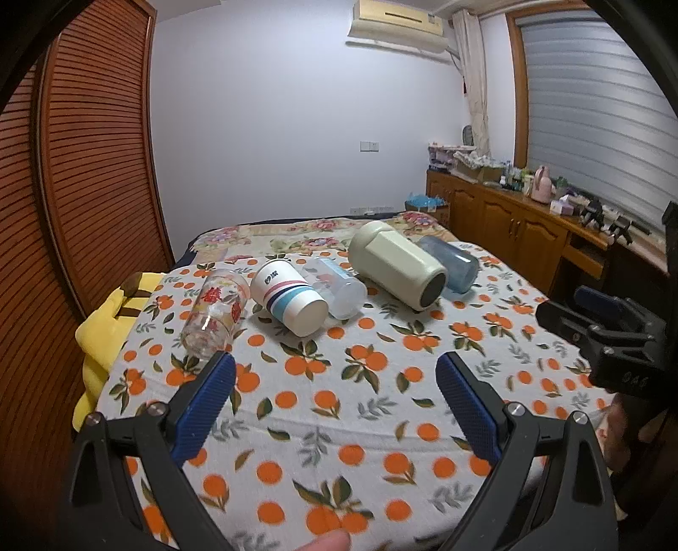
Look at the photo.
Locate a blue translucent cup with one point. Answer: (x=456, y=263)
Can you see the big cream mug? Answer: yes
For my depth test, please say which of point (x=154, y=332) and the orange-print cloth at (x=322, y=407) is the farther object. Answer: For point (x=154, y=332) versus the orange-print cloth at (x=322, y=407), the deeper object is point (x=154, y=332).
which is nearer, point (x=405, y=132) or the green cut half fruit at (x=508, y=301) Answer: No green cut half fruit in view, so I can't say.
